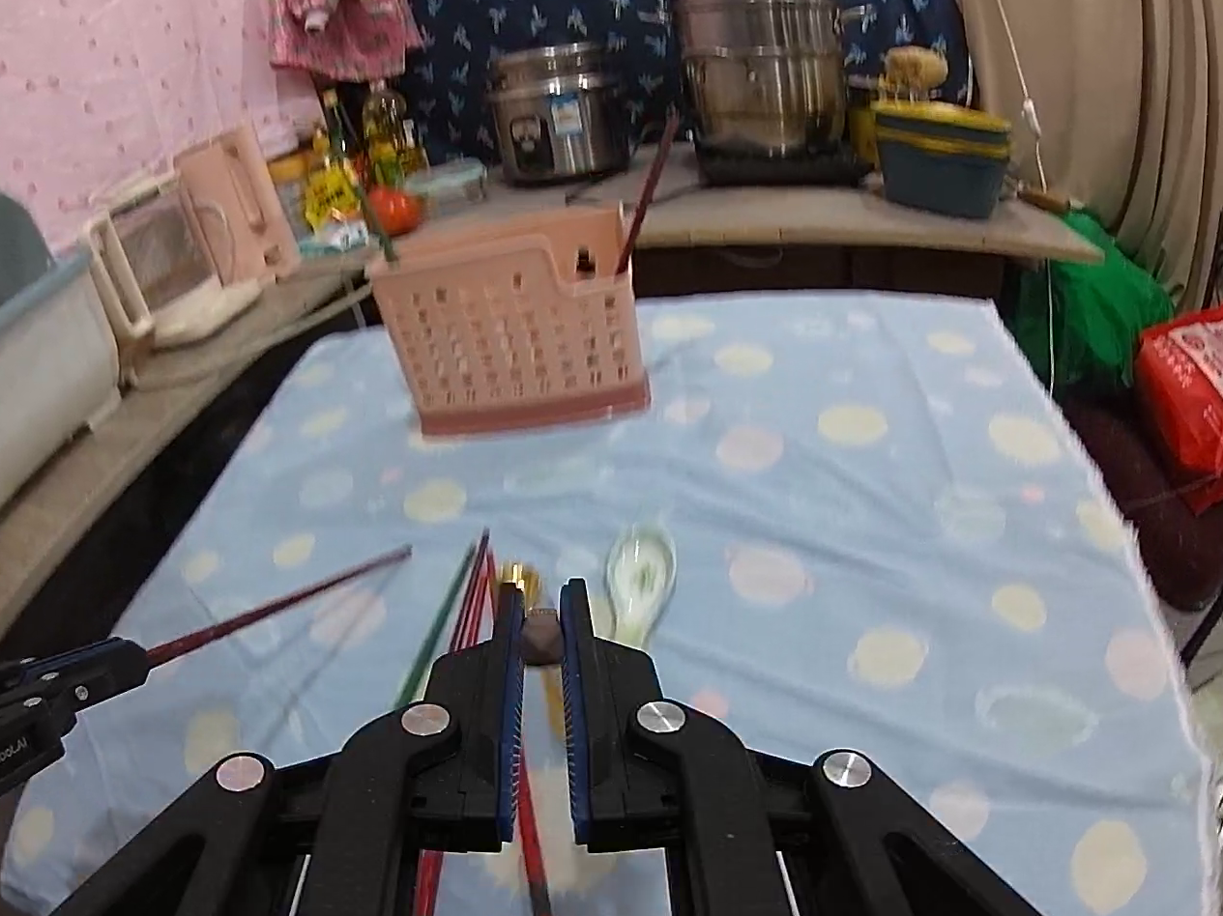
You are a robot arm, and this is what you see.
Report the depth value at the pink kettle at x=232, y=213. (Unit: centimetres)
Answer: The depth is 71 cm.
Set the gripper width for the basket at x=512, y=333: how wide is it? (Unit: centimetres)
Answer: About 18 cm.
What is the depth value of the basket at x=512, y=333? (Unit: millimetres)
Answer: Roughly 417 mm.
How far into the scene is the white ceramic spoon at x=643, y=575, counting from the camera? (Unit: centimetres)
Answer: The white ceramic spoon at x=643, y=575 sits about 31 cm away.
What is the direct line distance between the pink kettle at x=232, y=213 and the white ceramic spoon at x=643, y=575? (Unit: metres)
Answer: About 0.75 m apart.
